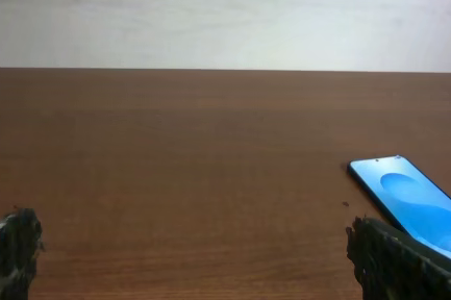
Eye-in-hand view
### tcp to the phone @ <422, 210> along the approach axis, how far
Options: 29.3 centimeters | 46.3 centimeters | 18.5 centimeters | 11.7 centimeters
18.5 centimeters

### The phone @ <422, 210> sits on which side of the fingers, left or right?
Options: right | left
right

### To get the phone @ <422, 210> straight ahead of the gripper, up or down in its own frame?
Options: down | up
down

